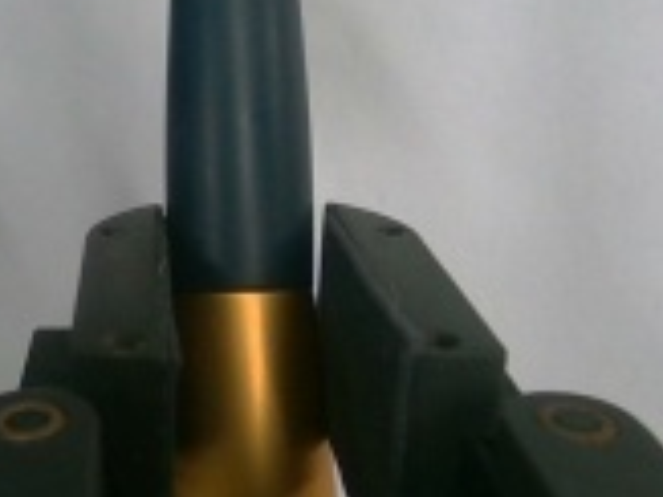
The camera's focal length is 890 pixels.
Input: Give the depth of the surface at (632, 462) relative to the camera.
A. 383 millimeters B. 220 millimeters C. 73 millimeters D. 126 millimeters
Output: C
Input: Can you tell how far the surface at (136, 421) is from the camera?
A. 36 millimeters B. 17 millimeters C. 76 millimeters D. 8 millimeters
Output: C
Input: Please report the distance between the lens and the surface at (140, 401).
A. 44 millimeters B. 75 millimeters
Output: B
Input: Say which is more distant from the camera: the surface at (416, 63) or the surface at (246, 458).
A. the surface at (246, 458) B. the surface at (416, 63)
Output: B
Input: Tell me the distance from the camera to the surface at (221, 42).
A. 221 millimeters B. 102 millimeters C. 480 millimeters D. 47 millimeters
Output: B
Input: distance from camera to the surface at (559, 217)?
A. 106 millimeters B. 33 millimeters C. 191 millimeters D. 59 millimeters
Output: C
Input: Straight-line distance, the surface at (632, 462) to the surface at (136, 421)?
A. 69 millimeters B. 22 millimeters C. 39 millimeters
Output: C
